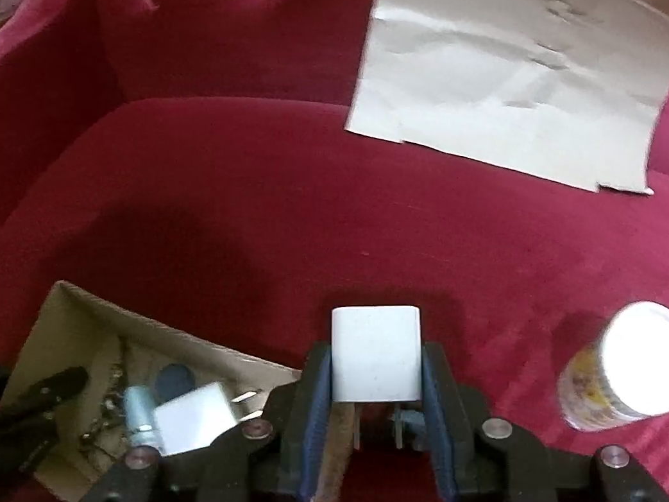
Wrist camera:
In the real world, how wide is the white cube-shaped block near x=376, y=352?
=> ~2.7 cm
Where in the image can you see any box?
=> x=83, y=320
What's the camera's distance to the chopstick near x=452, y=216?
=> not in frame
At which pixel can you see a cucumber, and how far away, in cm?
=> cucumber not found
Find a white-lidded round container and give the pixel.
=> x=641, y=362
